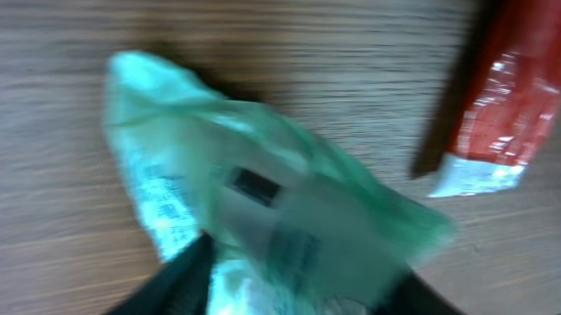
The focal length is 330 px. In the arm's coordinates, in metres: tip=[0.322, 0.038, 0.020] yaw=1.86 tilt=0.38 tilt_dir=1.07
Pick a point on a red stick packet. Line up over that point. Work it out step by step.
Red stick packet: pixel (550, 14)
Where the gripper would land: (262, 174)
Gap right in the image ≈ 0.077 m
Gap up in the image ≈ 0.055 m
Image right, in the arm's axes = (cos(yaw), sin(yaw)) = (cos(1.86), sin(1.86)) = (-0.285, 0.958)
Image up, in the arm's axes = (-sin(yaw), cos(yaw)) = (-0.958, -0.285)
Move = gap right · image right + gap up · image up = 0.077 · (-0.285, 0.958) + 0.055 · (-0.958, -0.285) = (-0.075, 0.058) m
New position = tip + move = (0.322, 0.038) + (-0.075, 0.058) = (0.247, 0.096) m
Distance to move = √((-0.075)² + 0.058²) = 0.095 m
Lined up before moving (within 0.02 m)? 0.095 ≥ 0.02, so no
